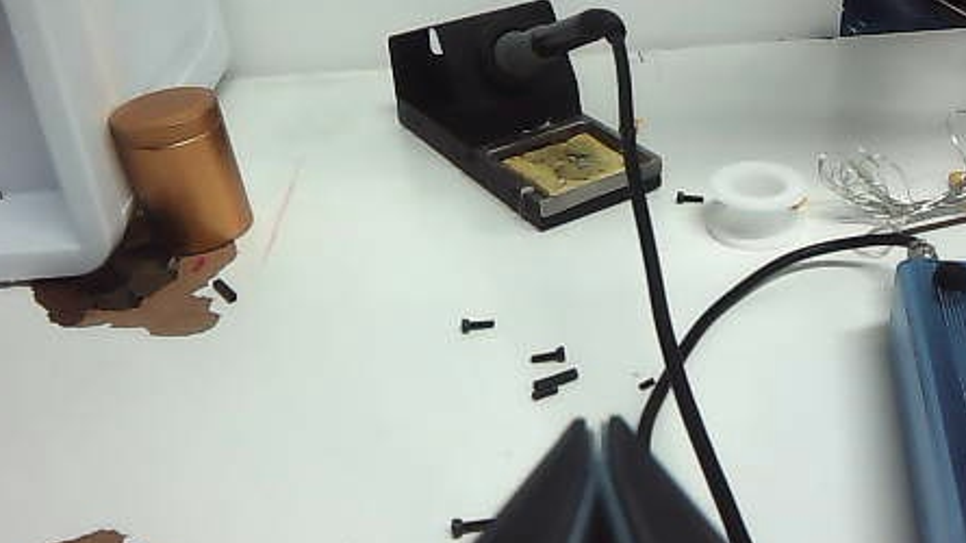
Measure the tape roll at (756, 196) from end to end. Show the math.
Actual span: about 4.5 cm
Endpoints: (710, 193), (798, 216)
Apparent span = sqrt((798 - 710)^2 + (216 - 193)^2) = 91 px
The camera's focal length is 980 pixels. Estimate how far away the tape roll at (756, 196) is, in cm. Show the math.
Distance from the camera = focal length * actual span / apparent span = 980 * 4.5 / 91 = 48.5 cm
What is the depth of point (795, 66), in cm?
68.3
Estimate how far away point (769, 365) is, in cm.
39.3
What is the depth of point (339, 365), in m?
0.395
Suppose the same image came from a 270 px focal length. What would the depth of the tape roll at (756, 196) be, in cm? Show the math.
Distance from the camera = focal length * actual span / apparent span = 270 * 4.5 / 91 = 13.4 cm
